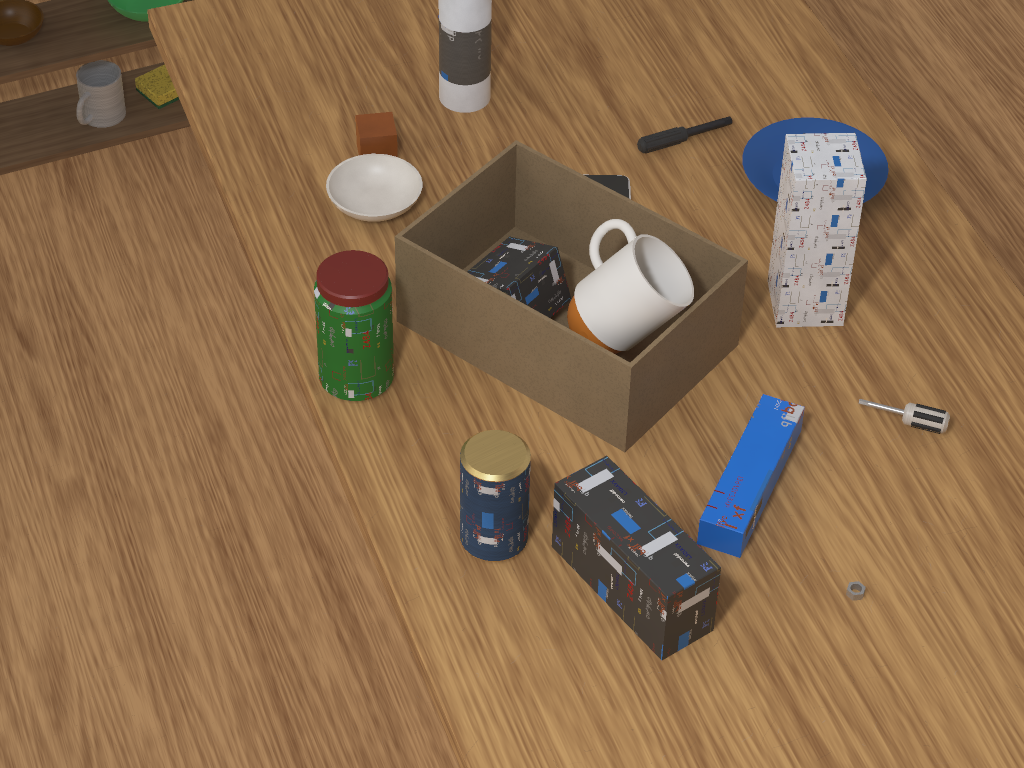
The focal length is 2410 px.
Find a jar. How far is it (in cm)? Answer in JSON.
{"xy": [354, 325], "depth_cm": 237.6}
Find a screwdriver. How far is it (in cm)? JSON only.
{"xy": [917, 416], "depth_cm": 242.9}
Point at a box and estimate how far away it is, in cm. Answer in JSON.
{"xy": [750, 476], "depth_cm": 234.5}
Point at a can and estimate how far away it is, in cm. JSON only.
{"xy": [494, 495], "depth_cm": 223.9}
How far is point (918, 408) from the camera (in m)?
2.433
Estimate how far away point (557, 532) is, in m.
2.300
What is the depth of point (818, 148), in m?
2.437
